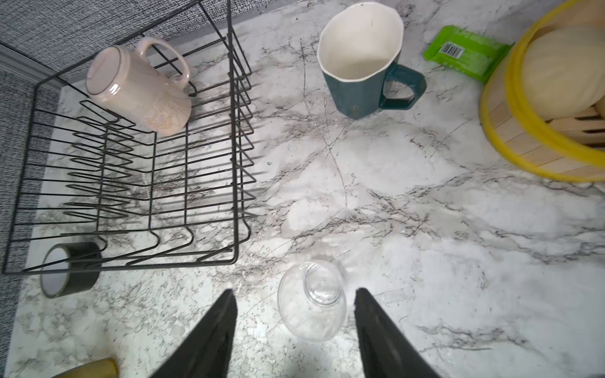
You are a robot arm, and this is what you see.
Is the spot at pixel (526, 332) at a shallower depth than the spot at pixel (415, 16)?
yep
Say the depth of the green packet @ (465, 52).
Estimated at 27.1 centimeters.
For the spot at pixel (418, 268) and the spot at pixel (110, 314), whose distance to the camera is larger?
I'd go with the spot at pixel (110, 314).
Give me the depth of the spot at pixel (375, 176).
Close to 29.4 centimeters.
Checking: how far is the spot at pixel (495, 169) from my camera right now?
Its depth is about 25.1 centimeters.
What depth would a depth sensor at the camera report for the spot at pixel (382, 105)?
About 27.2 centimeters.
